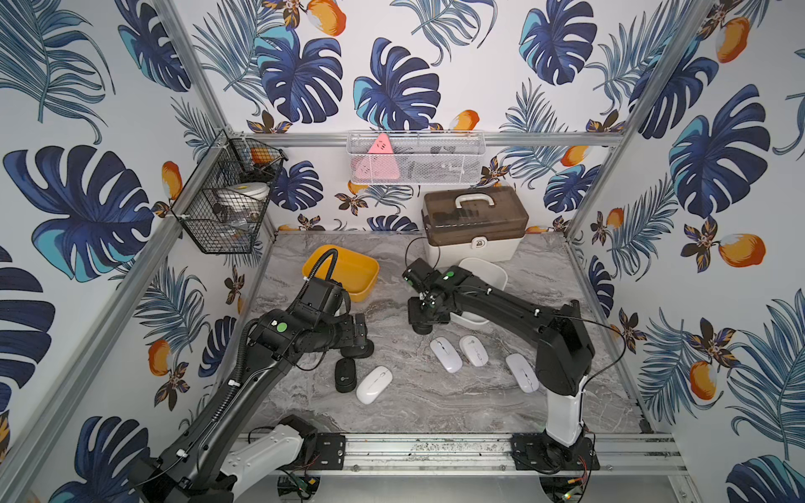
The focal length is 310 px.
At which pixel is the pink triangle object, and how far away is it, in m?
(380, 164), 0.887 m
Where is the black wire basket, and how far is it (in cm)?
(224, 200), 81.8 cm
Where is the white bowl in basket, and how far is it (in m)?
(243, 195), 0.808 m
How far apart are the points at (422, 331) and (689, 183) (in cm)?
74.2
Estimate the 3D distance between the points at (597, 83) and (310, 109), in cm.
79.3
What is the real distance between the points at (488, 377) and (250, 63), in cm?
104.8
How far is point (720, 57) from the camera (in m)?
0.678
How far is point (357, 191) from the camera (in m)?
1.131
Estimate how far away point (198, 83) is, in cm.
81.3
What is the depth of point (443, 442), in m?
0.787
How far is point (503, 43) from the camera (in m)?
0.773
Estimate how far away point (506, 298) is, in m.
0.566
